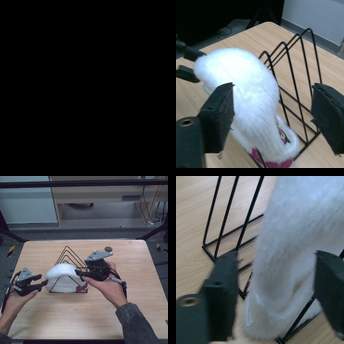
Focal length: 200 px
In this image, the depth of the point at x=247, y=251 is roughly 26.7 cm.
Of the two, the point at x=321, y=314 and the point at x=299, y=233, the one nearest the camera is the point at x=299, y=233.
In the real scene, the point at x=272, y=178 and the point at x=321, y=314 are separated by 27.1 cm, point to point.
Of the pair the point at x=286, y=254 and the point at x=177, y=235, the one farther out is the point at x=177, y=235.
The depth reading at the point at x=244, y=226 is 22.8 cm.
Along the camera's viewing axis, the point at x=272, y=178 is 37.7 cm out.
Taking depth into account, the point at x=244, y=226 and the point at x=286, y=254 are 12.6 cm apart.
